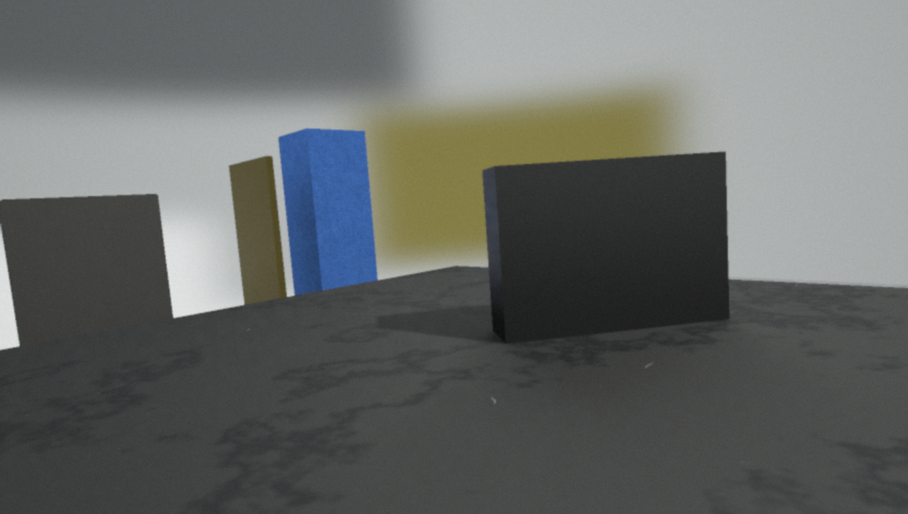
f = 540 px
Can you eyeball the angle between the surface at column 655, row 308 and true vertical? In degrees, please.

0 deg.

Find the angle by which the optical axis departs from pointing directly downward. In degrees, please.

84 deg.

